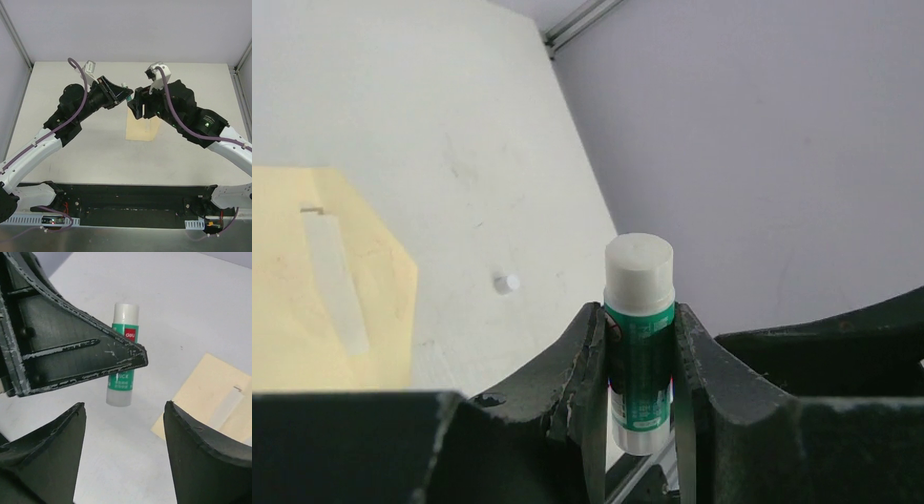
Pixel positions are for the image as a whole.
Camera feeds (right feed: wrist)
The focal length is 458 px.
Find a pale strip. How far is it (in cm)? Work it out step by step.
Location: (338, 284)
Endpoints: (317, 214), (353, 354)
Span in the image = √((353 - 317)² + (354 - 214)²) = 145 px
Real span ≈ 12.7 cm
Distance = focal length · real span / span in the image = 458 · 12.7 / 145 = 40.1 cm
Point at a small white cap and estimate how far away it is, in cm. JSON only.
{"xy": [505, 281], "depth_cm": 52.9}
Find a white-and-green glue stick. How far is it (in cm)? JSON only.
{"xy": [639, 336], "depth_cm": 12.6}
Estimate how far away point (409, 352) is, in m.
0.425
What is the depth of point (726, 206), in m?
0.753
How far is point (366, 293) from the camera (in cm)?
40.9
